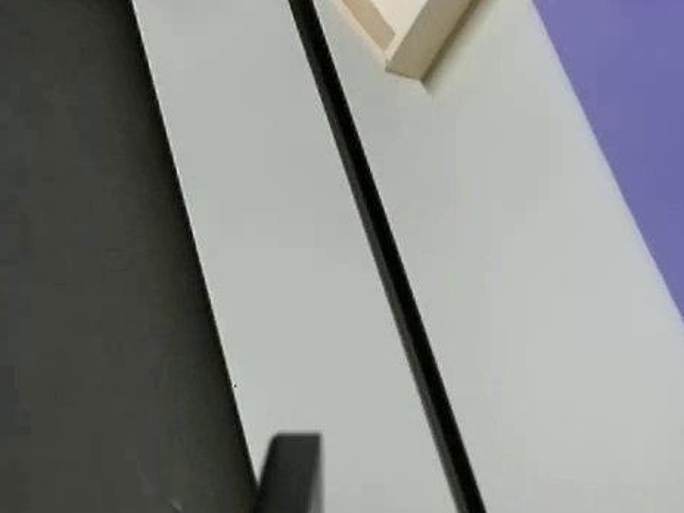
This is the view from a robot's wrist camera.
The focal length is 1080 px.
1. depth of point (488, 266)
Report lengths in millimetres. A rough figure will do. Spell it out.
five hundred thirty-four millimetres
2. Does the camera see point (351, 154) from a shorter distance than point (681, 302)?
no
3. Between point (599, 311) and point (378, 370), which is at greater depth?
point (378, 370)
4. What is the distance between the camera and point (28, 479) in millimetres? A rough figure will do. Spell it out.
six hundred eighteen millimetres
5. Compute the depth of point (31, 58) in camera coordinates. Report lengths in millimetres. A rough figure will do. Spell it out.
seven hundred ninety-two millimetres
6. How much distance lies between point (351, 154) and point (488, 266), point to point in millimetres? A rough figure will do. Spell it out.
one hundred thirty-seven millimetres
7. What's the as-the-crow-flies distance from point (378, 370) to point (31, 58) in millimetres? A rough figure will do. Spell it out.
three hundred seventy millimetres
